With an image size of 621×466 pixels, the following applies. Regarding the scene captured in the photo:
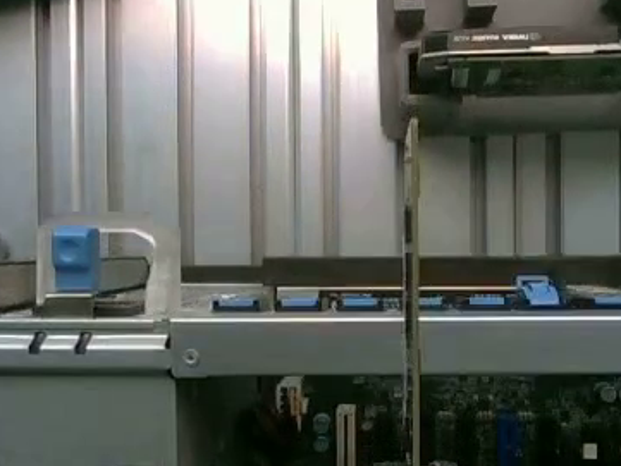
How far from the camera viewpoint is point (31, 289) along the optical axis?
25.2 centimetres

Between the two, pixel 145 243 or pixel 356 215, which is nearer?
pixel 145 243

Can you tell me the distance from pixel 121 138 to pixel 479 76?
0.195 m

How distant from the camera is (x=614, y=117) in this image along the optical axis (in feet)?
1.140

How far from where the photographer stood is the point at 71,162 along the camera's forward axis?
0.384 meters

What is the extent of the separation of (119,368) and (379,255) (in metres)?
0.182

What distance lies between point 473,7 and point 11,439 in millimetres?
276

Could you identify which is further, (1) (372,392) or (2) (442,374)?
(1) (372,392)

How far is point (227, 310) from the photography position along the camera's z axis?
224mm

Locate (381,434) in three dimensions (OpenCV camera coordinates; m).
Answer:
(0.036, 0.102, 0.339)

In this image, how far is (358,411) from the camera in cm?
34.2

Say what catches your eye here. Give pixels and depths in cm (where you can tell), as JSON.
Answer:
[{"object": "ram", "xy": [411, 289]}, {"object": "card", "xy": [606, 64], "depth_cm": 28.3}]

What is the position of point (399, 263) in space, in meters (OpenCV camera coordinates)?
(0.047, 0.016, 0.348)

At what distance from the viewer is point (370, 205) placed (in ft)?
1.194

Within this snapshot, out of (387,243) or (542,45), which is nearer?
(542,45)

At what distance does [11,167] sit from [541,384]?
0.308 meters

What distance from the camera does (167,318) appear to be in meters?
0.210

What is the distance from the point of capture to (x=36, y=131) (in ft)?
1.270
